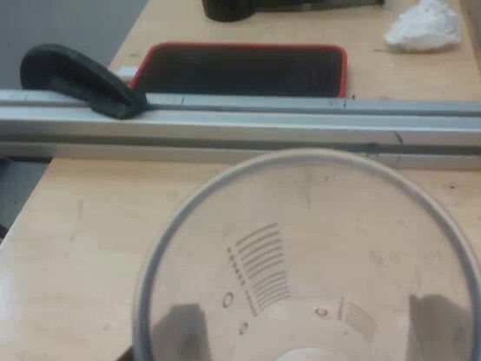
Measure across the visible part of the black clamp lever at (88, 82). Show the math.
Actual size ≈ 8.1 cm
Endpoints: (21, 60), (147, 101)
Size in the image = √((147 - 21)² + (101 - 60)²) = 133 px
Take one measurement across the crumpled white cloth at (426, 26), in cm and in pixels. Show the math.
Actual size ≈ 5.5 cm
Endpoints: (391, 26), (461, 26)
Size in the image = 461 - 391 = 70 px
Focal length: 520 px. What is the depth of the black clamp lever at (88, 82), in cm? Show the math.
Distance from the camera = focal length × actual size / size in the image = 520 × 8.1 / 133 = 31.7 cm
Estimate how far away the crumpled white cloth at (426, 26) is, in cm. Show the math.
Distance from the camera = focal length × actual size / size in the image = 520 × 5.5 / 70 = 40.9 cm
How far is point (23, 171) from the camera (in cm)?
33.1
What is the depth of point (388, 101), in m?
0.323
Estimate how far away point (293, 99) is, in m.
0.328
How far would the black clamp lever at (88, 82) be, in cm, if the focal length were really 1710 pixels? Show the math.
Distance from the camera = focal length × actual size / size in the image = 1710 × 8.1 / 133 = 104.1 cm
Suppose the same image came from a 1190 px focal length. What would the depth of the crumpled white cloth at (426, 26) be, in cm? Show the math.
Distance from the camera = focal length × actual size / size in the image = 1190 × 5.5 / 70 = 93.5 cm
